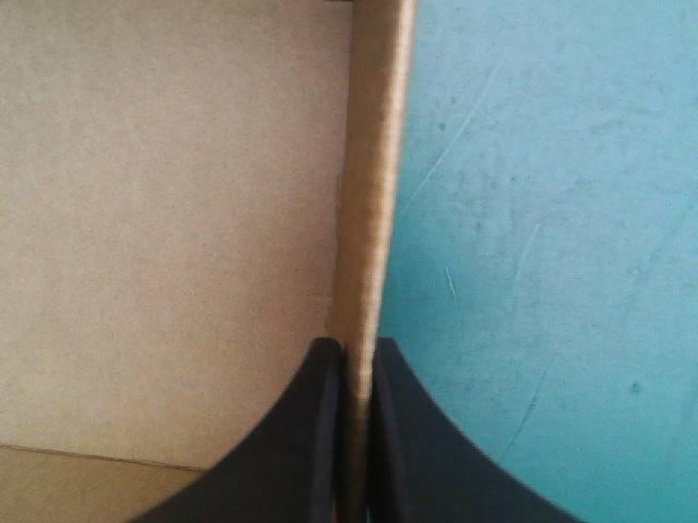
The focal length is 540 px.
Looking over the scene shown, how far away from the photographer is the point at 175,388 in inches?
7.87

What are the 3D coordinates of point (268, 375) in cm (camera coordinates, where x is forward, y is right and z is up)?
(19.7, -2.9, -5.1)

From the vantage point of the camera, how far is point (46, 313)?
200mm

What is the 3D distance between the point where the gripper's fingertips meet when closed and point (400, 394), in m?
0.031

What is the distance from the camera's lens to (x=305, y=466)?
0.071 metres

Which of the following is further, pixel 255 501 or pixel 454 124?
pixel 454 124

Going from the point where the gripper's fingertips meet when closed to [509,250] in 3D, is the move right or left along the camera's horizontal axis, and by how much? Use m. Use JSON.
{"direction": "right", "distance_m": 0.056}

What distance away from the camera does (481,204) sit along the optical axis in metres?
0.189

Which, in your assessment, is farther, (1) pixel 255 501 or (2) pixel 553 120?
(2) pixel 553 120

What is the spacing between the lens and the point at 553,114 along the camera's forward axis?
0.605ft

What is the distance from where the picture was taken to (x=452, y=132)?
187 mm

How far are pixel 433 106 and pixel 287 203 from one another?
6.1 centimetres

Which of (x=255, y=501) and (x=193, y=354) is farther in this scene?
(x=193, y=354)

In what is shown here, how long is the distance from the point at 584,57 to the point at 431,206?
2.77 inches

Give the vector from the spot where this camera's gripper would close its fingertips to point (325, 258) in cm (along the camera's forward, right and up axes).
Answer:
(6.8, -0.9, 2.4)

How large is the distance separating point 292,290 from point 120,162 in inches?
2.99

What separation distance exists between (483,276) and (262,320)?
0.081 metres

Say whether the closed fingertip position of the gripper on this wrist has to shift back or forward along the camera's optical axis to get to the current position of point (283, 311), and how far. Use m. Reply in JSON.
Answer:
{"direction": "forward", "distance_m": 0.072}

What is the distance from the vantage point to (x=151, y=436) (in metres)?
0.202

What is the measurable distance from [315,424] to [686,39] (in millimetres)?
178

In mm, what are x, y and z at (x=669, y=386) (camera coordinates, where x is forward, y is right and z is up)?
(192, 113, -53)

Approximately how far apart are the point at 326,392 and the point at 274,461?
2.2cm

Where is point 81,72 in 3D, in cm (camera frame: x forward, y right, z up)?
(18.9, -9.3, 5.7)

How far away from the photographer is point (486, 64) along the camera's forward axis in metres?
0.184

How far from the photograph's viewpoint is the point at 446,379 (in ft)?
0.646
